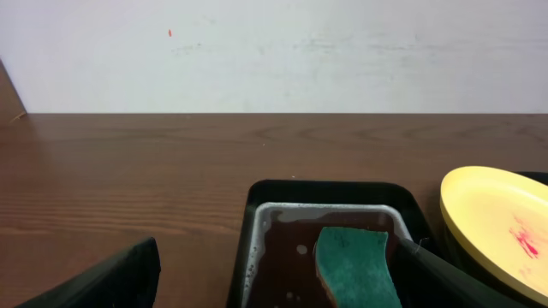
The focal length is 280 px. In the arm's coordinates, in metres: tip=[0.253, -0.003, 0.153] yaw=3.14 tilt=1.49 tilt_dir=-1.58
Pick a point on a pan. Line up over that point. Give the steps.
Pan: at (333, 188)
Spot straight below the gripper: below the picture
Offset right in the picture ≈ 0.073 m
Offset up in the picture ≈ 0.205 m
Picture right, in the arm's axes = (cos(yaw), sin(yaw)) = (cos(3.14), sin(3.14)) = (-1.000, 0.002)
Picture up, in the arm's axes = (-sin(yaw), cos(yaw)) = (-0.002, -1.000)
Move = offset right × picture right + offset up × picture up = 0.073 × (-1.000, 0.002) + 0.205 × (-0.002, -1.000) = (-0.073, -0.205) m
Goal = tip + move = (0.253, -0.003) + (-0.073, -0.205) = (0.180, -0.208) m
Length of the move = √((-0.073)² + (-0.205)²) = 0.218 m
Already lined up (within 0.02 m)? 0.218 ≥ 0.02, so no
